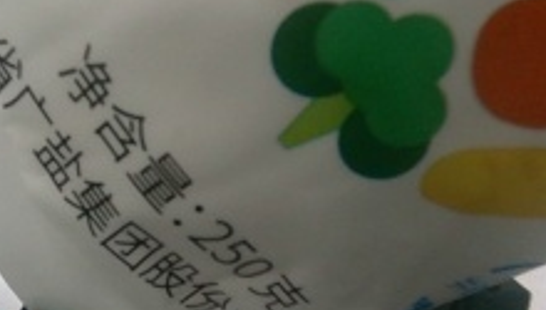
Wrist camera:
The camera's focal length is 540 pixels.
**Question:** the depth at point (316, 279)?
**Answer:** roughly 60 millimeters

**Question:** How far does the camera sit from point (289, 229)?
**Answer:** roughly 56 millimeters

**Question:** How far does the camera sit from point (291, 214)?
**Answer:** roughly 55 millimeters

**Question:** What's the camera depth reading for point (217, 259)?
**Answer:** roughly 59 millimeters

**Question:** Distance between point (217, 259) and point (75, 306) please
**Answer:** roughly 22 millimeters

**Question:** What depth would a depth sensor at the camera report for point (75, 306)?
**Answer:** roughly 66 millimeters

